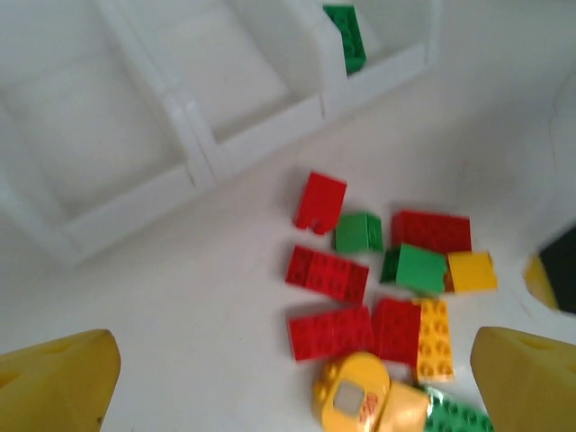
**Question:** To keep clear of the square green brick at (358, 229), should the operator jog the gripper to the right or left, as seen in the camera image?
A) right
B) left
**Answer:** B

**Question:** Is the gripper's right side, from the camera's view, the side facing the square green brick at (358, 229)?
A) yes
B) no
**Answer:** A

**Question:** If you crop this photo a little at a time from the top edge, which of the red plastic brick at (343, 332) or the square green brick at (358, 229) gets cut off first?
A) the square green brick
B) the red plastic brick
**Answer:** A

